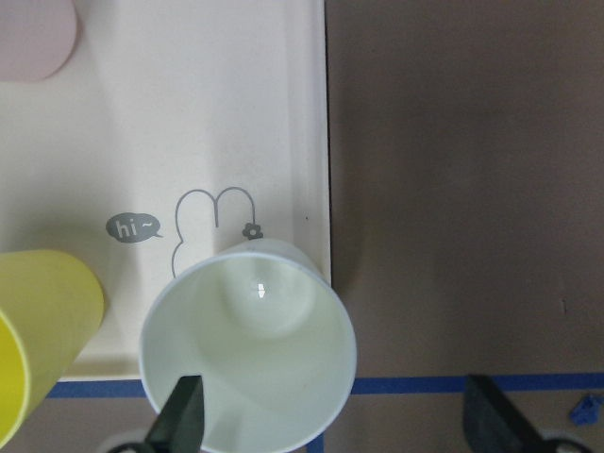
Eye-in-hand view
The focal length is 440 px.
> I need to know: is point (x=43, y=45) nearer the camera than point (x=207, y=159) is? Write 1 for yes and 0 for no.
1
> distance from the cup at (x=251, y=344) to point (x=39, y=396)? Report lengths in cm.
approximately 9.9 centimetres
> What's the as-the-crow-flies distance from point (x=473, y=365) to point (x=589, y=123)? Report lengths in cm.
approximately 14.3 centimetres
> how about the cup at (x=251, y=344), is it farther than 10 centimetres from the camera
Write 1 for yes and 0 for no.
1
> Is it point (x=39, y=396) or point (x=473, y=365) that's farther from the camera?
point (x=473, y=365)
